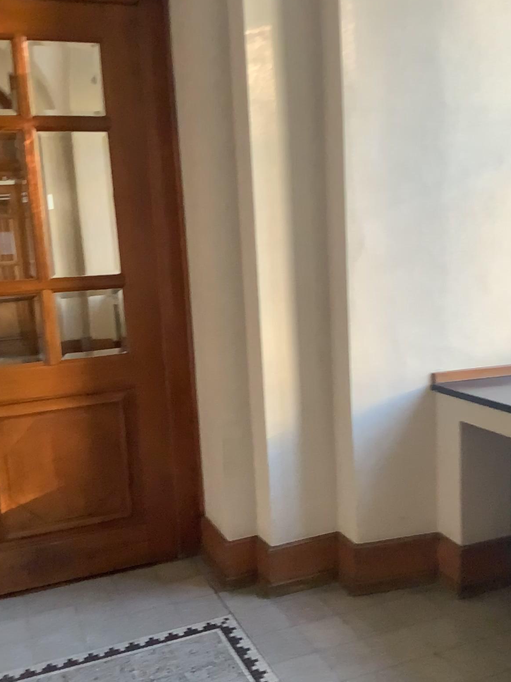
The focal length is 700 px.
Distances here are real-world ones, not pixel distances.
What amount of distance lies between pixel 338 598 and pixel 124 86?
2.45m

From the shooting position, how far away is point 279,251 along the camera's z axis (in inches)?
117

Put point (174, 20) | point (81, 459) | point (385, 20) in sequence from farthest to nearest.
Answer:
point (81, 459)
point (174, 20)
point (385, 20)

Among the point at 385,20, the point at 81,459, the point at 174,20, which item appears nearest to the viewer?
the point at 385,20

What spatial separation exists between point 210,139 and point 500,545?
2158 millimetres

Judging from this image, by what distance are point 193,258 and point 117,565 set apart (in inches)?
61.2

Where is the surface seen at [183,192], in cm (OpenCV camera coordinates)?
(-32, -65, 308)

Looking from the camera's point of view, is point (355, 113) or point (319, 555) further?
point (319, 555)

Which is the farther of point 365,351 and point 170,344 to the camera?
point 170,344

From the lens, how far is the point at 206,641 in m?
2.72

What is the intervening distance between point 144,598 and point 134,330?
4.01 feet

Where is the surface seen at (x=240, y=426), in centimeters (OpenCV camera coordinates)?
(-7, 39, 315)

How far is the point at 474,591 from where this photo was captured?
301 cm

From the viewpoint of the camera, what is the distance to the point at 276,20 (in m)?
2.85

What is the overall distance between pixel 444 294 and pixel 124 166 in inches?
61.0

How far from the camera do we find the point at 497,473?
3.06 metres

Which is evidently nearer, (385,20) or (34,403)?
(385,20)

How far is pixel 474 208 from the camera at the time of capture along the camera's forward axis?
3.02 meters

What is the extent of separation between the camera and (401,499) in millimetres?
3125

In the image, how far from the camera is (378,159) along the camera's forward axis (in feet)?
9.47

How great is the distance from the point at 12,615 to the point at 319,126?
2475mm

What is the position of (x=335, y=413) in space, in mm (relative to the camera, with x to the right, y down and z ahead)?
(350, 317, 3042)

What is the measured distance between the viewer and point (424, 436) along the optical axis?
3.09 m
